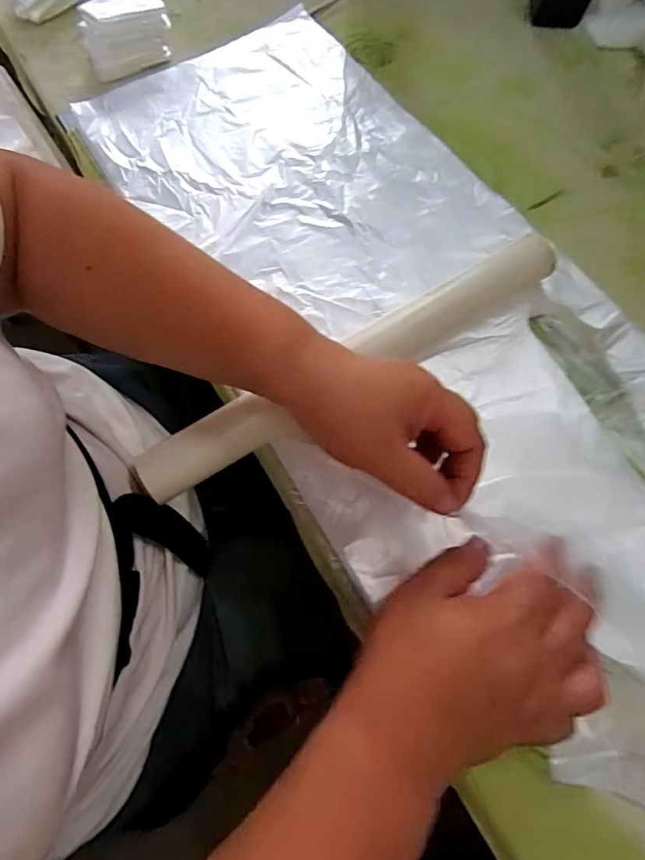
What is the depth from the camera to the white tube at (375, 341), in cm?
38.3
